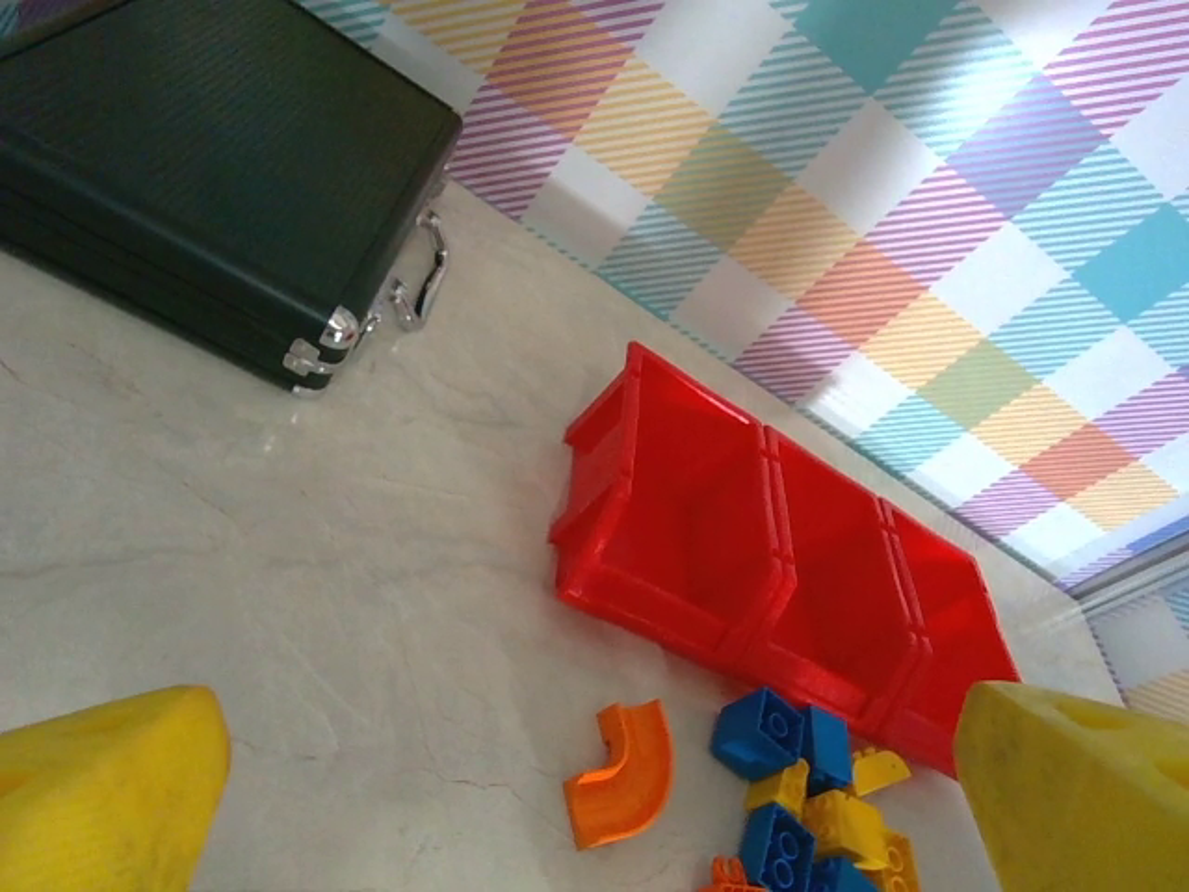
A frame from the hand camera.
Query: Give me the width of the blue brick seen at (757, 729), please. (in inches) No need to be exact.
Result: 2 in
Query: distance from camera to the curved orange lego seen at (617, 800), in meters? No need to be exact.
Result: 0.36 m
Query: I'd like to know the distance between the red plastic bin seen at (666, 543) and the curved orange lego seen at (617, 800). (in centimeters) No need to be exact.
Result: 19 cm
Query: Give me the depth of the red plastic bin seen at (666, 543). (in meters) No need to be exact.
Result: 0.51 m
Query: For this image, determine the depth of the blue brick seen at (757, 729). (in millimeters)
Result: 400 mm
